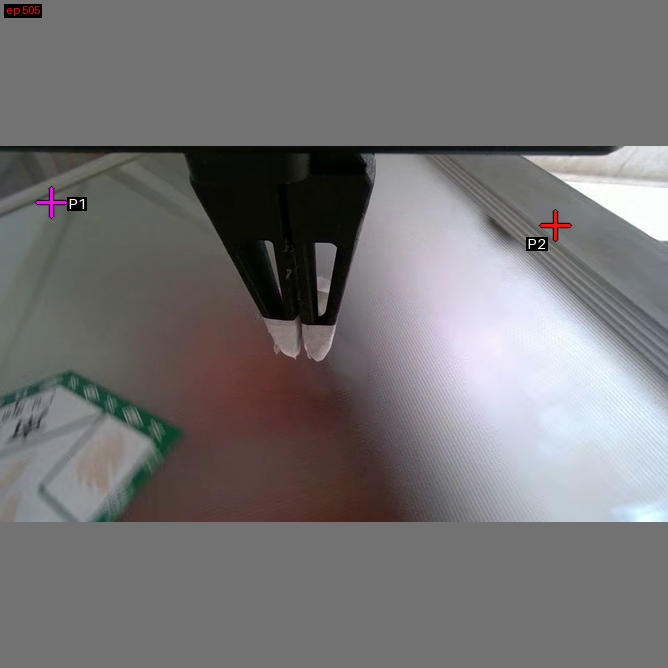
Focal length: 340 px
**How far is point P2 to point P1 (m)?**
0.77 meters

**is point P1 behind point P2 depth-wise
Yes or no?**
yes

